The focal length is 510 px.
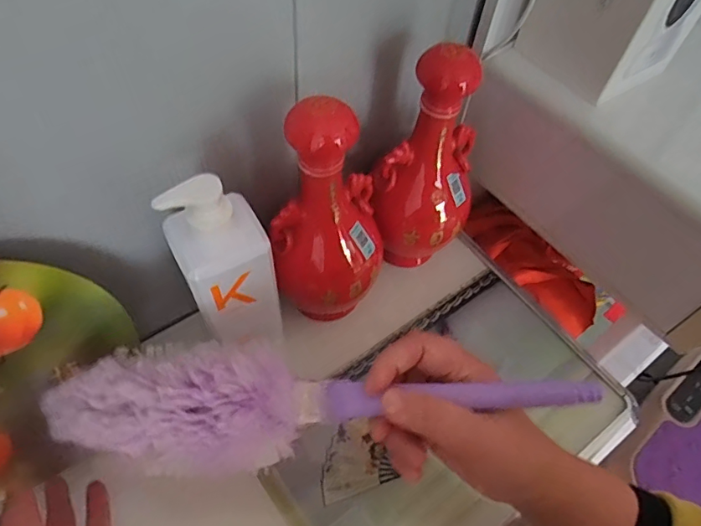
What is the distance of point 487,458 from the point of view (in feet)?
0.96

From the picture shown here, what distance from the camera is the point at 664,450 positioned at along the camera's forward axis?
0.84m

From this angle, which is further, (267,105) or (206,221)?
(267,105)

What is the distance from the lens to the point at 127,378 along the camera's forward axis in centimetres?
31.7

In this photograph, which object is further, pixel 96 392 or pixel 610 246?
pixel 610 246

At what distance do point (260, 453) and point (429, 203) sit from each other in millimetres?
258

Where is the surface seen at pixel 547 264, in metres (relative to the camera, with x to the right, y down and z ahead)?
(0.227, 0.001, 0.584)

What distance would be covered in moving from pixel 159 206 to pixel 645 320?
41.0 cm

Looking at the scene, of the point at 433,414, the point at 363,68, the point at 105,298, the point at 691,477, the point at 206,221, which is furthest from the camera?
the point at 691,477

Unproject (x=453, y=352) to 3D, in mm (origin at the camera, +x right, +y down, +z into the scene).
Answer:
(63, 55, 310)

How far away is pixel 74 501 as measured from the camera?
38.5 centimetres

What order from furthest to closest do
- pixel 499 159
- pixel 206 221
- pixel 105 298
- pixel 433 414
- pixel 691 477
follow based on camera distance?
pixel 691 477 > pixel 499 159 > pixel 105 298 > pixel 206 221 > pixel 433 414

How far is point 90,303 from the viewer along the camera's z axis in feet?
1.12

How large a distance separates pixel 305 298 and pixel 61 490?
23.6 cm

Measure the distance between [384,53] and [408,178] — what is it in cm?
10.3

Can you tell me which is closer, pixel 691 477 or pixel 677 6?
pixel 677 6

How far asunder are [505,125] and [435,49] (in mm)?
143

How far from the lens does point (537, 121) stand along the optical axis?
441mm

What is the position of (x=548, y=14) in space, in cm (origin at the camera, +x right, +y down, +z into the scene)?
(16.1, -20.2, 41.5)

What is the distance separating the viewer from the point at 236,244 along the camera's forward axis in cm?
33.5

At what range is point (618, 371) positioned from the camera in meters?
0.90

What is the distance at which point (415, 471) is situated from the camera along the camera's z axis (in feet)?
0.99

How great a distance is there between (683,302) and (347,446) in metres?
0.30
